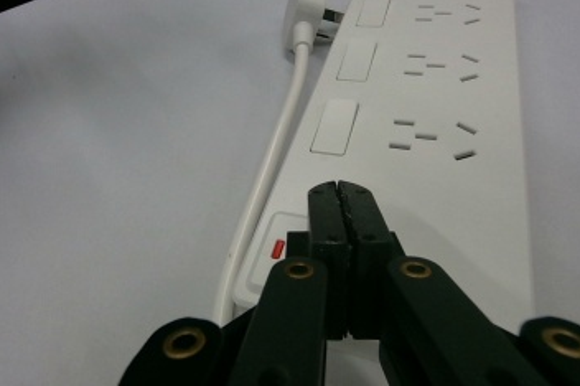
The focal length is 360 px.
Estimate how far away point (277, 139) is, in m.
0.158
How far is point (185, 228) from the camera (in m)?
0.155
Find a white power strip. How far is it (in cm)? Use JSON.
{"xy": [409, 131], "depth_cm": 13.9}
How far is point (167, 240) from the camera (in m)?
0.153
